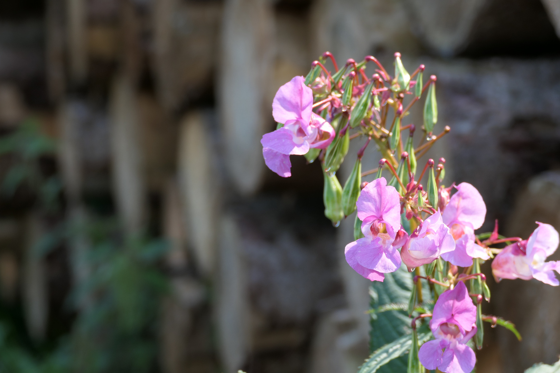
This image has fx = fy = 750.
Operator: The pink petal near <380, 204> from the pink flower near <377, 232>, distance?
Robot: 0.010 metres
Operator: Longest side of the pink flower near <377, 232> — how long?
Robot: around 0.035 metres
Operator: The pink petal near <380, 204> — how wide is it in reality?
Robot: Probably around 0.016 metres.
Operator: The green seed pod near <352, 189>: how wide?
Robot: Somewhere near 0.006 metres.
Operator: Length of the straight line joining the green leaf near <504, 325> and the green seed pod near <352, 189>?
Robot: approx 0.077 metres
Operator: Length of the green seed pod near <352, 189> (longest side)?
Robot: Maybe 0.023 metres.
